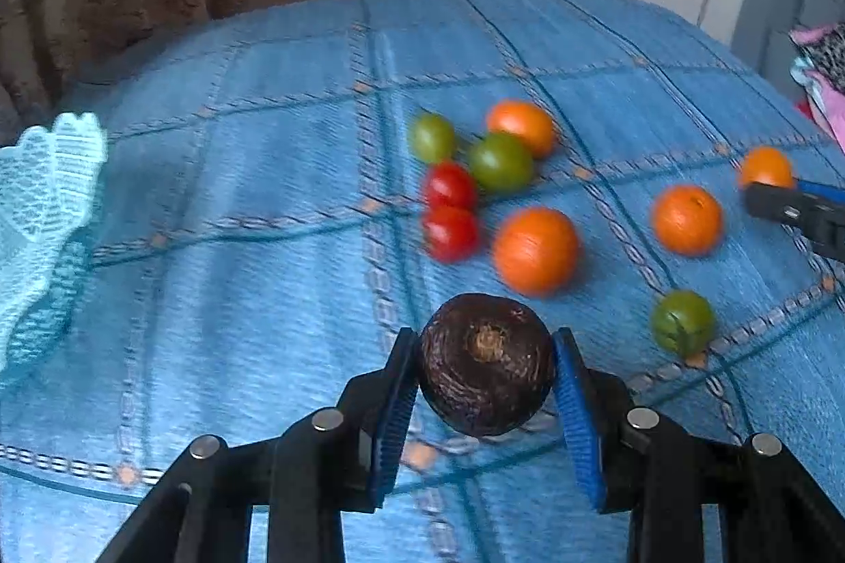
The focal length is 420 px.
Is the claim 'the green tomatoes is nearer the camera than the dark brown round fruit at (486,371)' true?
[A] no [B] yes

A

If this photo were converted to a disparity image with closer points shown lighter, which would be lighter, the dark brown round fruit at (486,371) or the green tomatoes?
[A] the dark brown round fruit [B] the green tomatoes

A

